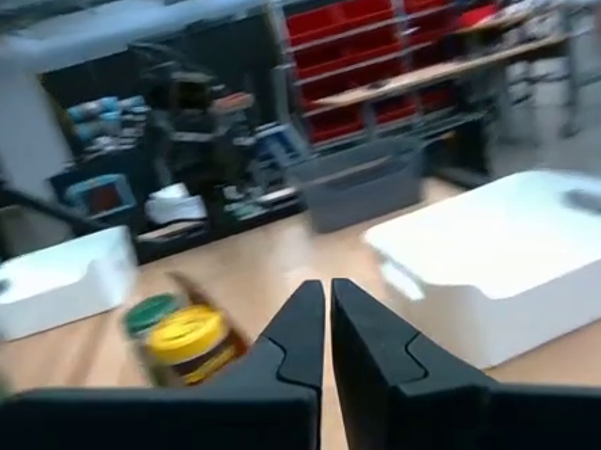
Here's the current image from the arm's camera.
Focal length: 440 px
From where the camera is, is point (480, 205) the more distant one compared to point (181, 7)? no
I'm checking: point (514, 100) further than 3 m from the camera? yes
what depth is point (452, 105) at roughly 4.64 m
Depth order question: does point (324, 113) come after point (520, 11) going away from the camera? yes
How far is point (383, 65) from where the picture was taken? roughly 4.40 m
